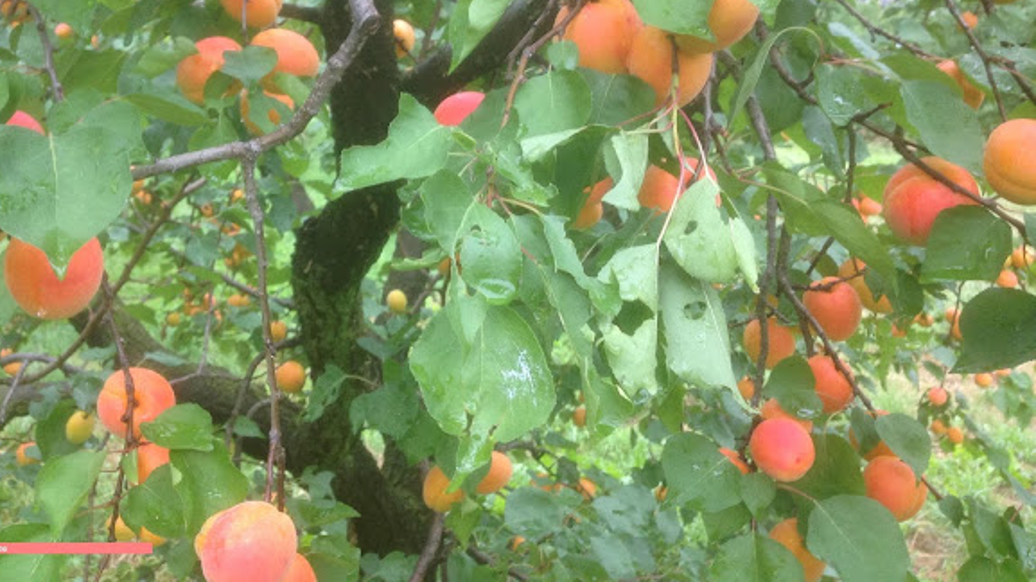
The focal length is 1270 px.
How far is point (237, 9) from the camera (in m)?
0.842
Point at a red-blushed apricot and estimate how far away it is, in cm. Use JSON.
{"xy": [724, 11], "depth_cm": 57.8}
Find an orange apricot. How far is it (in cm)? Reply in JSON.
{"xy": [923, 198], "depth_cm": 69.8}
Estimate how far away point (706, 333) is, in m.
0.513
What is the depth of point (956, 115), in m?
0.622
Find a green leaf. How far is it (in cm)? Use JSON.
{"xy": [54, 185], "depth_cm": 52.5}
